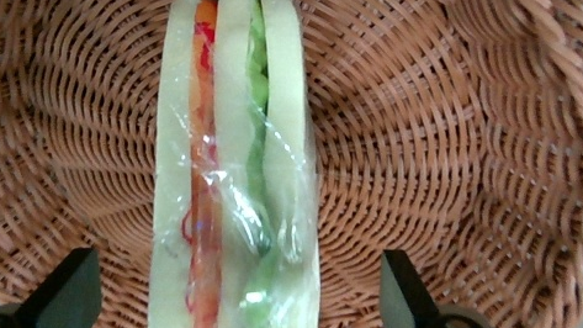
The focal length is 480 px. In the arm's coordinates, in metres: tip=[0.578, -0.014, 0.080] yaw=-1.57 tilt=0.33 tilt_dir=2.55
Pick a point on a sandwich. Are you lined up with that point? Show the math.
Sandwich: pixel (232, 206)
Where the gripper would land: (243, 256)
Offset right in the picture ≈ -0.001 m
Offset up in the picture ≈ 0.025 m
Picture right, in the arm's axes = (cos(yaw), sin(yaw)) = (cos(-1.57), sin(-1.57)) = (0.001, -1.000)
Picture up, in the arm's axes = (-sin(yaw), cos(yaw)) = (1.000, 0.001)
Move = offset right × picture right + offset up × picture up = -0.001 × (0.001, -1.000) + 0.025 × (1.000, 0.001) = (0.025, 0.001) m
New position = tip + move = (0.578, -0.014) + (0.025, 0.001) = (0.603, -0.013) m
Length of the move = √(0.025² + 0.001²) = 0.025 m
Lined up (within 0.02 m)? 0.025 ≥ 0.02, so no
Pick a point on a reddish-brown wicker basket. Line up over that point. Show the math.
Reddish-brown wicker basket: pixel (475, 109)
Where the gripper would land: (243, 256)
Offset right in the picture ≈ 0.082 m
Offset up in the picture ≈ 0.031 m
Picture right, in the arm's axes = (cos(yaw), sin(yaw)) = (cos(-1.57), sin(-1.57)) = (0.001, -1.000)
Picture up, in the arm's axes = (-sin(yaw), cos(yaw)) = (1.000, 0.001)
Move = offset right × picture right + offset up × picture up = 0.082 × (0.001, -1.000) + 0.031 × (1.000, 0.001) = (0.031, -0.082) m
New position = tip + move = (0.578, -0.014) + (0.031, -0.082) = (0.609, -0.096) m
Length of the move = √(0.031² + (-0.082)²) = 0.088 m
Lined up to begin with (within 0.02 m)? 0.088 ≥ 0.02, so no
